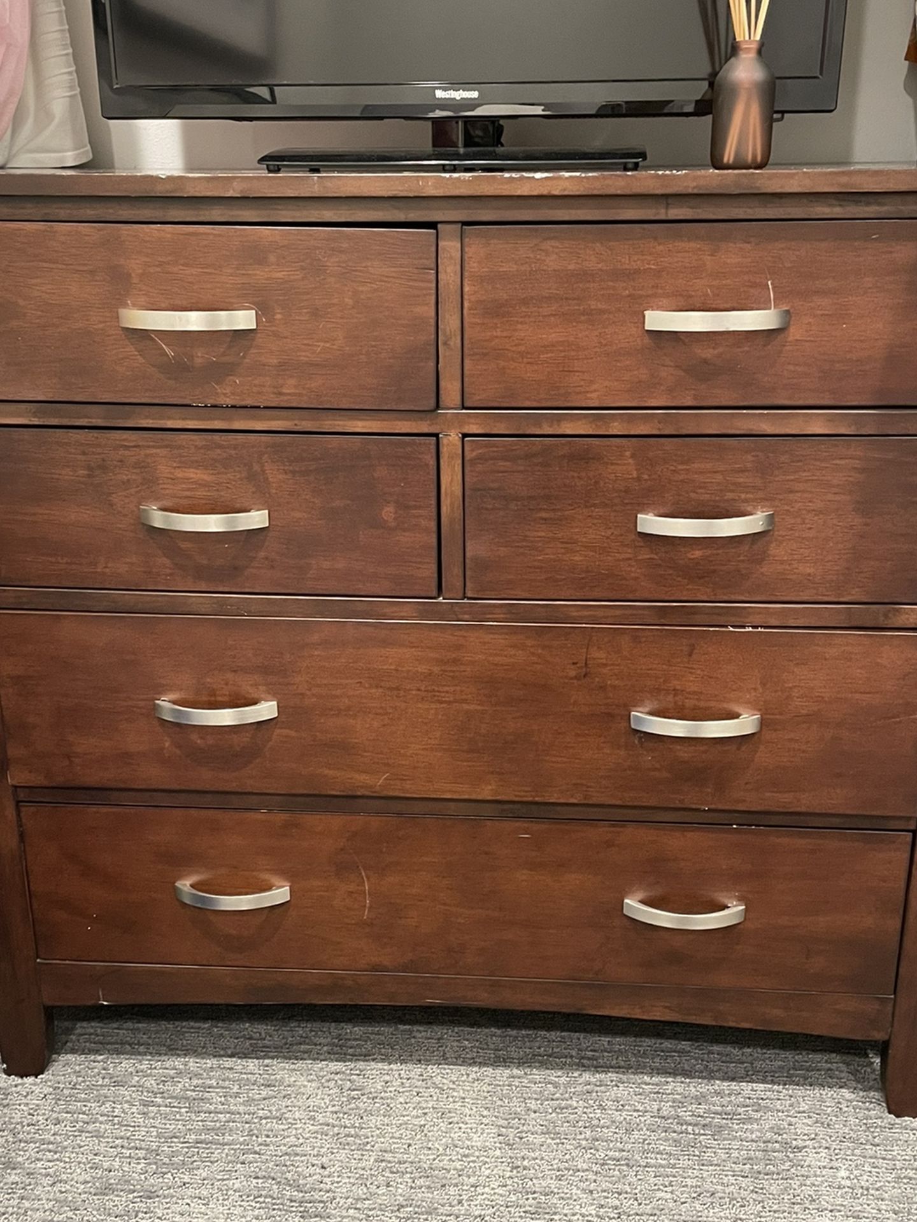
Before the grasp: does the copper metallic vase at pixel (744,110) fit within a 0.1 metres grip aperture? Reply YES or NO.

YES

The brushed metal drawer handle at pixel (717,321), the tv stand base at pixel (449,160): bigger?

the tv stand base

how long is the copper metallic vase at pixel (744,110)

approximately 0.12 metres

